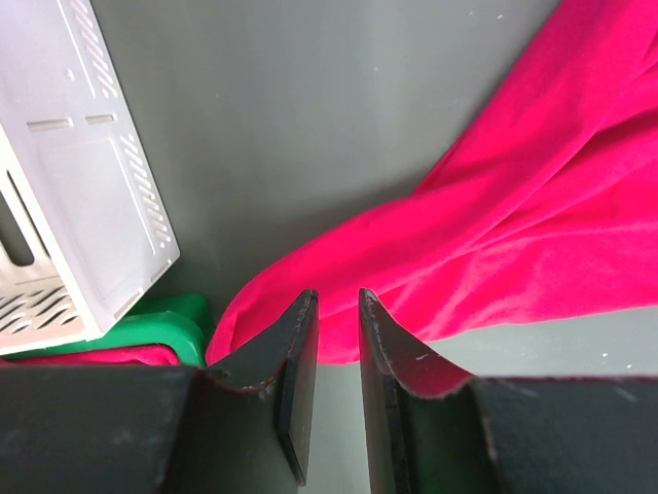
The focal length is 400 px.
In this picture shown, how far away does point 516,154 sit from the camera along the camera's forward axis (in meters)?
0.202

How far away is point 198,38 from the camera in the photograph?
20.1 centimetres

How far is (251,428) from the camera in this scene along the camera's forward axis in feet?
0.169

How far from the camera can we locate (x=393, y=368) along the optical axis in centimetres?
7.6

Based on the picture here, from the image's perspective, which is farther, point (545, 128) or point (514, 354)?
point (514, 354)

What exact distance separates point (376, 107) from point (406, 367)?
167 mm

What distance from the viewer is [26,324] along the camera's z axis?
18.5cm

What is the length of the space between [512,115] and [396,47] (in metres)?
0.069

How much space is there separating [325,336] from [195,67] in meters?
0.163

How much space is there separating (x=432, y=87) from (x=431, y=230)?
7.4cm

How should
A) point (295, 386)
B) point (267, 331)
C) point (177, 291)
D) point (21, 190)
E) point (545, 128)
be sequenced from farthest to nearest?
1. point (177, 291)
2. point (545, 128)
3. point (21, 190)
4. point (267, 331)
5. point (295, 386)

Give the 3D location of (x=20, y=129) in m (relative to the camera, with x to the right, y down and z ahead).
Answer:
(-0.110, -0.042, 0.139)

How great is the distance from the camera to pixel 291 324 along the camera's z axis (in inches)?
4.16

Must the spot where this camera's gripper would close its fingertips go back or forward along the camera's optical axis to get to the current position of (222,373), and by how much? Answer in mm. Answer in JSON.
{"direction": "back", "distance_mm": 77}

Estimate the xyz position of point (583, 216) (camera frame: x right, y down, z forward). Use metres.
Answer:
(0.138, -0.017, 0.221)

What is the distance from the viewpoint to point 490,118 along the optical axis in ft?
0.681

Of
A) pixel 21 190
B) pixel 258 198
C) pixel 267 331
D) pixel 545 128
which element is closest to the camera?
pixel 267 331

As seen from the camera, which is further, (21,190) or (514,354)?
(514,354)

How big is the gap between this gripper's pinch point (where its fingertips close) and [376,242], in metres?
0.068

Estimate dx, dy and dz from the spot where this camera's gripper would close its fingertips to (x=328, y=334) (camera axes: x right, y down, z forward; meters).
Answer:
(-0.004, 0.033, 0.089)

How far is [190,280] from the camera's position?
0.250 meters

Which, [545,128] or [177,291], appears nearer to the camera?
[545,128]

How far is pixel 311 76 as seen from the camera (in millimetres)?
207

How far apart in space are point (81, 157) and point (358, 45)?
5.49 inches

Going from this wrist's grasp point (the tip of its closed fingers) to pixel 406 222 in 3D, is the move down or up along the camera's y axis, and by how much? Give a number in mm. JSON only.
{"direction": "up", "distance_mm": 32}

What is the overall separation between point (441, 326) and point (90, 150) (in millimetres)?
211

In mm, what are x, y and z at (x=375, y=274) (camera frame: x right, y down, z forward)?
(21, 13, 202)
